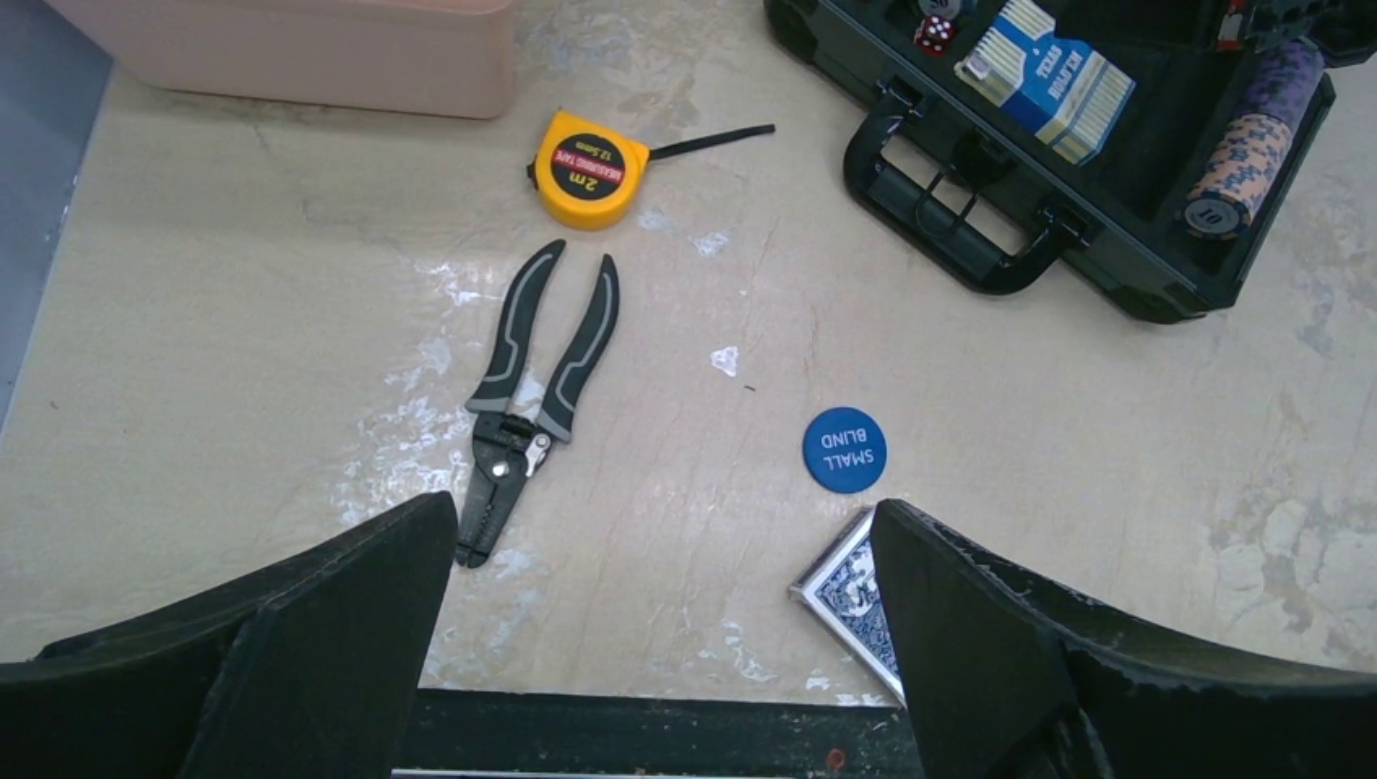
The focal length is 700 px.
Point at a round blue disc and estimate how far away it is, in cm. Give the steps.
Location: (843, 438)
Edge pixels: (845, 408), (845, 492)
Span in the image = 492 − 408 = 84 px
Physical span ≈ 4.8 cm
Distance from the camera = focal length × physical span / span in the image = 700 × 4.8 / 84 = 40.0 cm
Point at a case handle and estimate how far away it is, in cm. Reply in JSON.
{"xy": [991, 271], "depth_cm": 41.7}
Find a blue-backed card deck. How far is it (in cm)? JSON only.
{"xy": [833, 588], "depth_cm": 36.2}
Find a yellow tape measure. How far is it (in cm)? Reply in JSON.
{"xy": [585, 171], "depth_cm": 38.1}
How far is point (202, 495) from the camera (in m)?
0.33
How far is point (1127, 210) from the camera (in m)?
0.40
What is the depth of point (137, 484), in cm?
32.9
